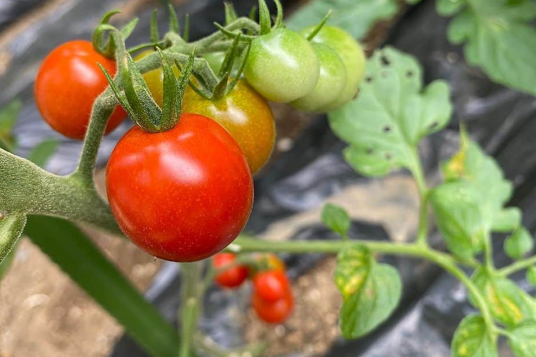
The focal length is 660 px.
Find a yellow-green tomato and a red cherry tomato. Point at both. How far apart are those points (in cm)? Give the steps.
Yellow-green tomato: at (240, 120), depth: about 13.8 cm
Red cherry tomato: at (180, 189), depth: about 12.2 cm
Gap in the image plane: about 1.7 cm
Depth gap = 13.8 - 12.2 = 1.6 cm
Straight-line distance = sqrt(gap in the image plane^2 + depth gap^2) = sqrt(1.7^2 + 1.6^2) = 2.3 cm
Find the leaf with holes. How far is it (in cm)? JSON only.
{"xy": [390, 114], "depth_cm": 23.4}
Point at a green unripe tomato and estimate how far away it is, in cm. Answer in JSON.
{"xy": [347, 58], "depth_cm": 15.7}
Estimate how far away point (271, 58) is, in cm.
13.6
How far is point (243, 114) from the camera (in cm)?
13.9
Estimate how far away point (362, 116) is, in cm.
22.9
